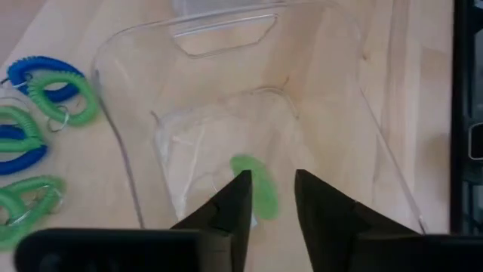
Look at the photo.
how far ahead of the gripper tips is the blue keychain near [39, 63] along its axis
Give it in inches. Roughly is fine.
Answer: It's 5 inches.
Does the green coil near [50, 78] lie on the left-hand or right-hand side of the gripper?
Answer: The answer is left.
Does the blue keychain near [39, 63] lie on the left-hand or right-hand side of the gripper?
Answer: Left, judging by the image.
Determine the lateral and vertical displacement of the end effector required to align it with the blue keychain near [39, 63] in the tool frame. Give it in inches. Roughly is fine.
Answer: You'd move 8 inches to the left and 2 inches up.
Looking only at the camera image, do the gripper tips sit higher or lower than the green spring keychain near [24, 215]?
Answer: The gripper tips are higher in the camera image.
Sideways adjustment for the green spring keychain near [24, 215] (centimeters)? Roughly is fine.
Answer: 18 centimeters to the left or so.
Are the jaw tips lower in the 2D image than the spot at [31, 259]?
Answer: No.
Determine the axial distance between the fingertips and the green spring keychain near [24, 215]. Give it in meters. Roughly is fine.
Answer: 0.06 meters in the pointing direction.
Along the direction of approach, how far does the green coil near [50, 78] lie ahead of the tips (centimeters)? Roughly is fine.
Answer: Around 12 centimeters forward.
